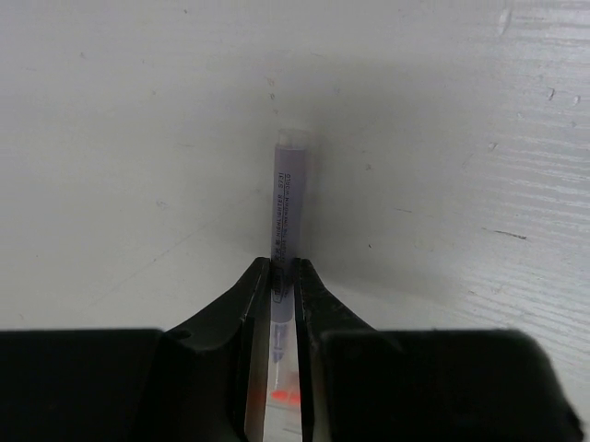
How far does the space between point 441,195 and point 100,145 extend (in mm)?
164

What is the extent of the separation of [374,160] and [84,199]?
0.165 m

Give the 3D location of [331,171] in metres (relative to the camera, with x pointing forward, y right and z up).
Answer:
(0.136, 0.013, 0.020)

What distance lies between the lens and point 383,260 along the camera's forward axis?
0.454ft

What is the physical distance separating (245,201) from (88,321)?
6.50 inches

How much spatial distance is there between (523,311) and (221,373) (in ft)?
0.380

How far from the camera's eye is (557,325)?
120 millimetres

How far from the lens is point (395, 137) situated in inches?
4.81

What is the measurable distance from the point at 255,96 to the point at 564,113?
10.1cm

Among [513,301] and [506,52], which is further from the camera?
[513,301]

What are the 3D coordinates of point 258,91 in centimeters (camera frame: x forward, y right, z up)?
(13.7, -1.5, 5.1)

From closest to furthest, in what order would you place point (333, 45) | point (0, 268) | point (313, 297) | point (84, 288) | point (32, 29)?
point (313, 297), point (333, 45), point (32, 29), point (84, 288), point (0, 268)

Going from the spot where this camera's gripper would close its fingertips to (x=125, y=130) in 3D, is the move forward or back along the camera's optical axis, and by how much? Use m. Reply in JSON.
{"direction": "forward", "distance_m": 0.022}

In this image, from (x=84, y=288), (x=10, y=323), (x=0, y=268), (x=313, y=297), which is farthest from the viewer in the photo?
(x=10, y=323)

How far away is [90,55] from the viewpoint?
166 millimetres

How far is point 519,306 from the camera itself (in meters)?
0.123

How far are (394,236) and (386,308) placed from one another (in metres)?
0.032

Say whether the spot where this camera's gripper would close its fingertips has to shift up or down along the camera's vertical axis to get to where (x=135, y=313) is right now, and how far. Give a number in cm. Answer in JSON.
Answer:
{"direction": "down", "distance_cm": 3.7}

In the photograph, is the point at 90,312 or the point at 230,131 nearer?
the point at 230,131

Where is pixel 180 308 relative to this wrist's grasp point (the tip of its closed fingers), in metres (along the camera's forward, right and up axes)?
(0.049, -0.059, -0.029)

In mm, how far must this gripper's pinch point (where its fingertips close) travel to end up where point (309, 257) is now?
12

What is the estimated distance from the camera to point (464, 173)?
11.7cm

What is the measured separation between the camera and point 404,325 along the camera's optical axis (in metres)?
0.144

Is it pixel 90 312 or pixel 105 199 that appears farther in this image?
pixel 90 312

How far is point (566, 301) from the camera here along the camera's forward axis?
117 mm

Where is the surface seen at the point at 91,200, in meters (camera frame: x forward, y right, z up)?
(0.199, -0.115, 0.014)

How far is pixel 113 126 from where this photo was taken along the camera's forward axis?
0.174 metres
